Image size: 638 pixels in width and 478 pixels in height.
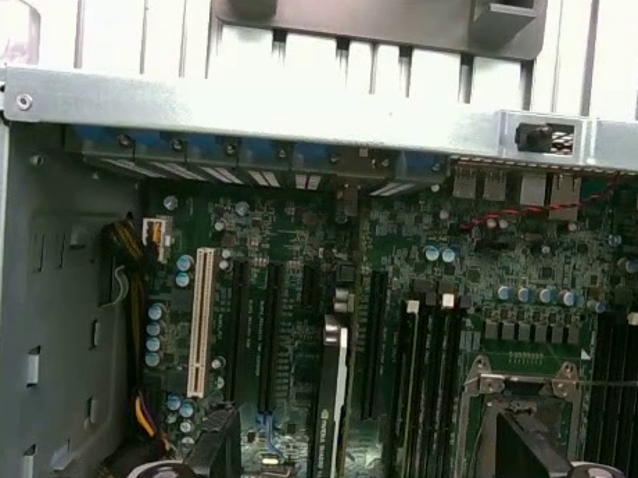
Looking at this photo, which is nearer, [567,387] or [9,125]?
[9,125]

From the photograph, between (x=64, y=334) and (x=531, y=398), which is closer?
(x=64, y=334)

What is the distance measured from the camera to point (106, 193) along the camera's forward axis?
0.267 meters

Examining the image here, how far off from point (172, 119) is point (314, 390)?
0.674 feet

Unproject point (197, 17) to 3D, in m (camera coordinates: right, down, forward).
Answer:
(-0.073, -0.134, 0.335)

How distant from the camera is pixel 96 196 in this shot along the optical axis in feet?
0.837

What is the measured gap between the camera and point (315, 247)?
1.072ft

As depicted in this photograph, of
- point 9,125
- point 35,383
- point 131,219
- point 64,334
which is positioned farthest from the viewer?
point 131,219

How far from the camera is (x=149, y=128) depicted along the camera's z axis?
175mm

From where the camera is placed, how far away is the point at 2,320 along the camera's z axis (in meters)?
0.181

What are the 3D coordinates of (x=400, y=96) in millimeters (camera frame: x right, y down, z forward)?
(52, -90, 347)

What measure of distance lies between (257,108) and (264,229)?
0.511 feet

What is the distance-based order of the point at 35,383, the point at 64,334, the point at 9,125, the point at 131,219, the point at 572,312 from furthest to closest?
1. the point at 572,312
2. the point at 131,219
3. the point at 64,334
4. the point at 35,383
5. the point at 9,125

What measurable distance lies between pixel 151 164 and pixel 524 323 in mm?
234

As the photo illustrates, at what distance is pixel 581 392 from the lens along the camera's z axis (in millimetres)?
332

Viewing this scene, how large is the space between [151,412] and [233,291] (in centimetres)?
7.9

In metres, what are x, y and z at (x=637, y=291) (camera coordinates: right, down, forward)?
(0.199, 0.033, 0.333)

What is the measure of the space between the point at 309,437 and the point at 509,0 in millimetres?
288

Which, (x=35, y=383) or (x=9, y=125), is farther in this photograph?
(x=35, y=383)

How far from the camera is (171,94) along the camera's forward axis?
174mm

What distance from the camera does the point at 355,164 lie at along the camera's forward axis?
217 millimetres

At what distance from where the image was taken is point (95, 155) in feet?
0.715

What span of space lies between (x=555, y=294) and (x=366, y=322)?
118 mm
